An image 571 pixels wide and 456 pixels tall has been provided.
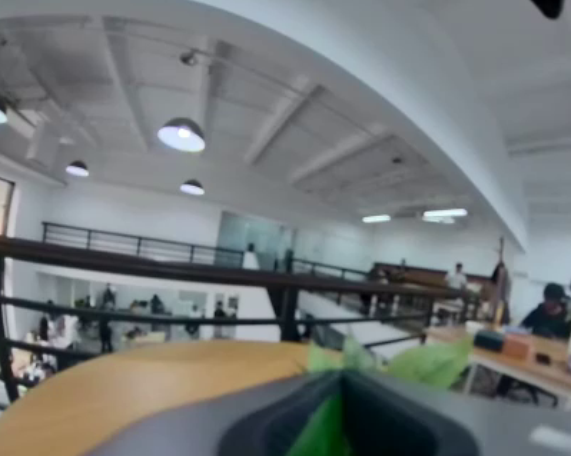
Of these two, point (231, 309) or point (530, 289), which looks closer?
point (530, 289)

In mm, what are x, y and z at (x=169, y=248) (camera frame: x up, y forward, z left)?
(-431, 5374, 2940)

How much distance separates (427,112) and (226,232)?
5.37m

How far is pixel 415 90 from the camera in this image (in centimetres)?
133.2

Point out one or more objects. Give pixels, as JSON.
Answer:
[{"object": "single leaf", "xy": [324, 453]}]

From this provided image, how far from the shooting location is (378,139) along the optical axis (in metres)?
3.45

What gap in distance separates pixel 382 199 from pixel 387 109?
16.020 ft

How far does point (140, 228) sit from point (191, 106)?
310.8 centimetres

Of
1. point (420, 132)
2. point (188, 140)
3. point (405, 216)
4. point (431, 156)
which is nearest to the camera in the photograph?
point (420, 132)

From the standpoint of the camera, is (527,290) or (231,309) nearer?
(527,290)

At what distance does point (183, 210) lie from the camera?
5588 millimetres

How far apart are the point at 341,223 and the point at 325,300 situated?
304.1 cm

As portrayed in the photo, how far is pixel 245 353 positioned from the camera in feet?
1.99

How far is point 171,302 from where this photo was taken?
5.14m

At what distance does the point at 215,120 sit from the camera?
439.9cm

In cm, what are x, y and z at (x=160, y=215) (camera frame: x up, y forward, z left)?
(38.6, 536.4, 313.2)

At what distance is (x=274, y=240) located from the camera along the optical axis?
20.786ft

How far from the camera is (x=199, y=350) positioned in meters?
0.58
